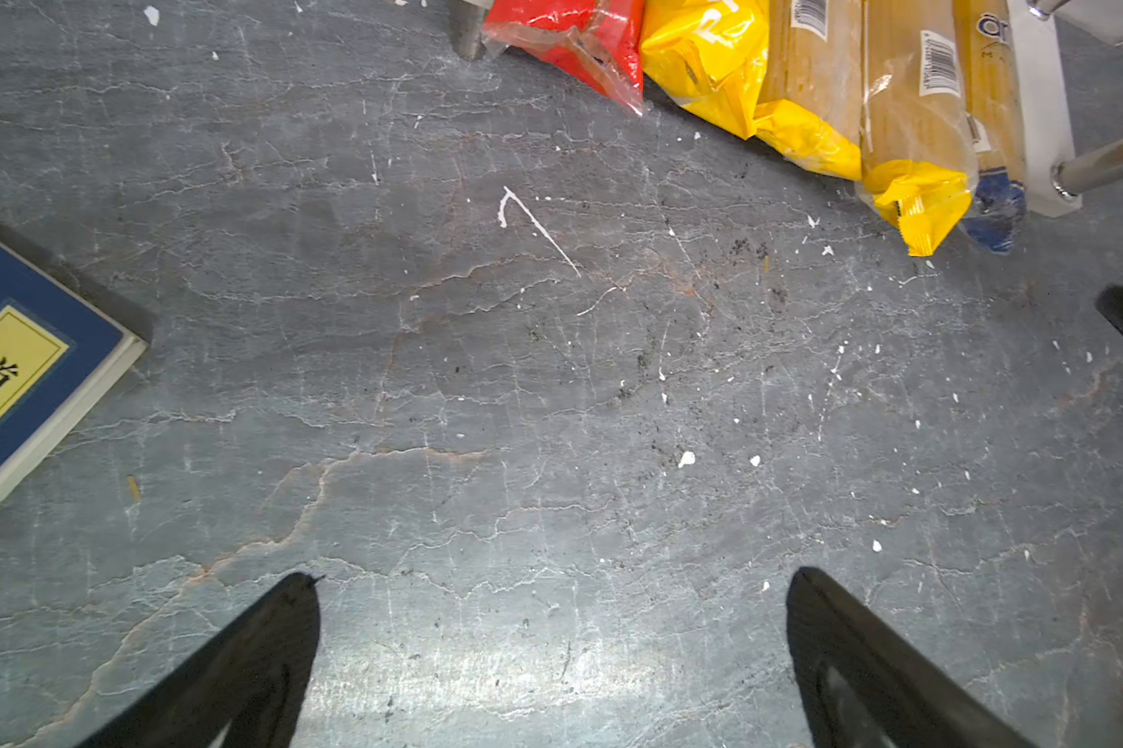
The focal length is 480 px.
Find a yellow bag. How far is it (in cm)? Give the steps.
Pixel: (706, 33)
Opposite edges: (643, 22), (767, 32)
Size in the image = √((767 - 643)² + (32 - 22)²) = 124 px
True size ≈ 5.8 cm
Depth = focal length × true size / size in the image = 480 × 5.8 / 124 = 22.5 cm
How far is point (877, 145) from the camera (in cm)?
27.2
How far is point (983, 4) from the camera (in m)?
0.309
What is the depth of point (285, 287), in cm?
24.8
